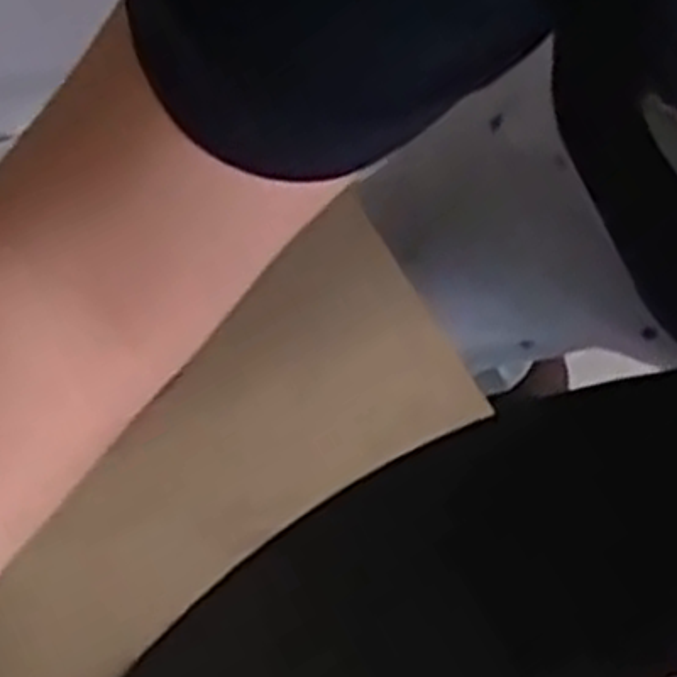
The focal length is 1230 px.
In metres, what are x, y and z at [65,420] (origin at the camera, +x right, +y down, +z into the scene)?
(-0.083, 0.025, 0.374)

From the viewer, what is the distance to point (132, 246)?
13.86 inches

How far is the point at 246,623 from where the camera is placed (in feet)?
1.827

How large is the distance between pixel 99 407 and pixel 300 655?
0.232 metres

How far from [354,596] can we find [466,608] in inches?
2.13

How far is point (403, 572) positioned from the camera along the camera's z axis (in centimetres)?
57.2

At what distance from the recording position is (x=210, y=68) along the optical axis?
0.306 metres

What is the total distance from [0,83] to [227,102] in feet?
1.555

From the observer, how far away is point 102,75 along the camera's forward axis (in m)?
0.342

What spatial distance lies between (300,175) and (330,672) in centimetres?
31.9

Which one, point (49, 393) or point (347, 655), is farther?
point (347, 655)

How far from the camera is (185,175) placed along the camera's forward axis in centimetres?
34.6

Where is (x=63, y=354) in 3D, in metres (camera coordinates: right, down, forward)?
(-0.081, 0.005, 0.361)

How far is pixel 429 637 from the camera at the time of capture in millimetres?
580

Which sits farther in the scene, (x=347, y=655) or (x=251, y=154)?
(x=347, y=655)

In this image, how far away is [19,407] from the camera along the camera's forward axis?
1.189ft

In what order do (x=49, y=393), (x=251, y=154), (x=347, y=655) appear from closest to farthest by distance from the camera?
(x=251, y=154) → (x=49, y=393) → (x=347, y=655)

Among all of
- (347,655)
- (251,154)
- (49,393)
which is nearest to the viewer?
(251,154)

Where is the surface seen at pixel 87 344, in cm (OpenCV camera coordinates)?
(-7.4, 0.2, 36.2)

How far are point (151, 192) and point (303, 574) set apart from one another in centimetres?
26.5

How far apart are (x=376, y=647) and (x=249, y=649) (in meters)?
0.060

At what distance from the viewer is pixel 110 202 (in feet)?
1.130
